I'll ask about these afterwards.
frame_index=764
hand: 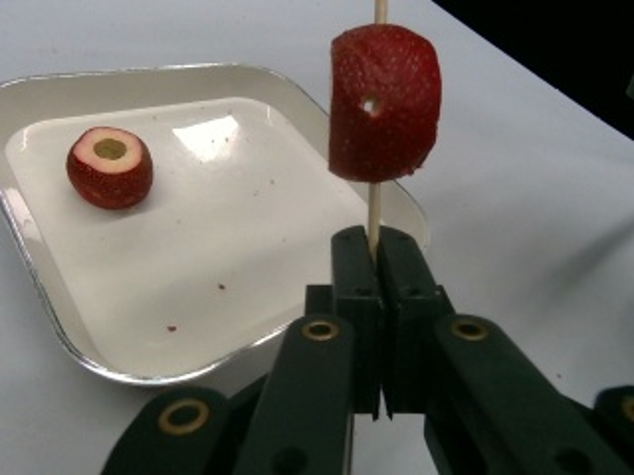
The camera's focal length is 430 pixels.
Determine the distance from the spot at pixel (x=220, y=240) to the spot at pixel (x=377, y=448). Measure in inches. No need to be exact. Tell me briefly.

Just about 4 inches.

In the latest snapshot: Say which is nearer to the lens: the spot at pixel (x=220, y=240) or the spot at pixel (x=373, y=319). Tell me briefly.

The spot at pixel (x=373, y=319) sits closer.

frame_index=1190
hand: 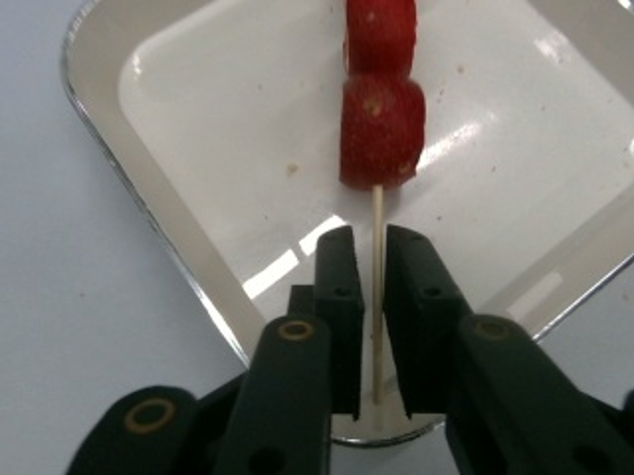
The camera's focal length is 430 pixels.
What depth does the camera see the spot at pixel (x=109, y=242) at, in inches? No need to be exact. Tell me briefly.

Looks like 5 inches.

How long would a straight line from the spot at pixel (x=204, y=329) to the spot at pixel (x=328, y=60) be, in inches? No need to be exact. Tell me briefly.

About 4 inches, straight-line.

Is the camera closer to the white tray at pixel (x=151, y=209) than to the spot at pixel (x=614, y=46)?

Yes

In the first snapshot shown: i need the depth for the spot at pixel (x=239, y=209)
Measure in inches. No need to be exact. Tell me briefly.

Around 7 inches.

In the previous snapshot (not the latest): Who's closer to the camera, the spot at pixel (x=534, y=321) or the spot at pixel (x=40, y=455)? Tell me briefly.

That's the spot at pixel (x=40, y=455).

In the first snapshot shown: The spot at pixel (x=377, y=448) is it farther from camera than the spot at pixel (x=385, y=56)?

Yes

